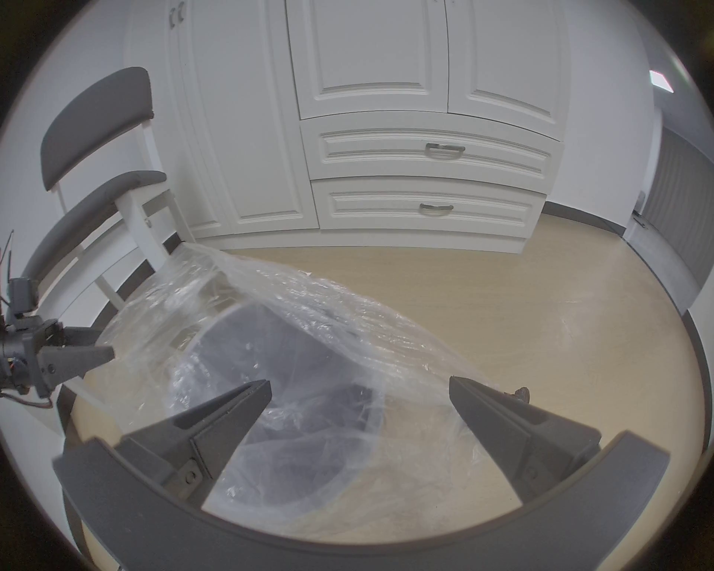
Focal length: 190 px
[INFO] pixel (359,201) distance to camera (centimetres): 59.4
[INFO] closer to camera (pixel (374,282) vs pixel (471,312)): pixel (471,312)
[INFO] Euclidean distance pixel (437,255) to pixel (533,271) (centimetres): 38.5
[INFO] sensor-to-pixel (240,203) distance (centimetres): 63.1
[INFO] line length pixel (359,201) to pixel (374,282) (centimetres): 26.7
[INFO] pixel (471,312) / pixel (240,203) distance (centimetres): 86.2
